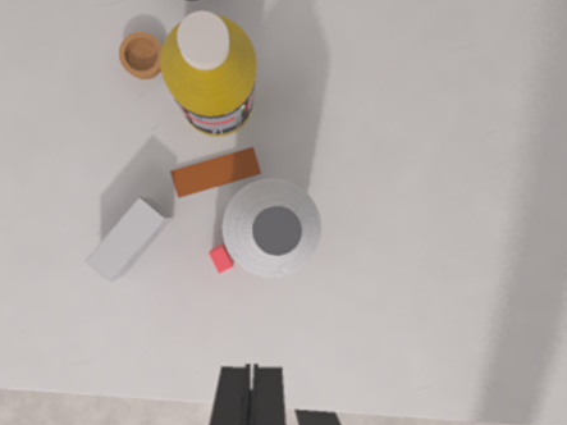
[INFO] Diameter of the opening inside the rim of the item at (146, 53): 3 cm
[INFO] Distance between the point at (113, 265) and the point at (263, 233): 17 cm
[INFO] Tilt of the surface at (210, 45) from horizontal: 0°
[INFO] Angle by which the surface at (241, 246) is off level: 56°
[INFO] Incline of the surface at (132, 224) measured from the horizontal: 0°
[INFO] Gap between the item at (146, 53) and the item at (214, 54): 2 cm
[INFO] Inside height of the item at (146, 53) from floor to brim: 1 cm
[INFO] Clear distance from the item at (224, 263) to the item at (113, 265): 5 cm
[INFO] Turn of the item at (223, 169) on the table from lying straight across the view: 16°
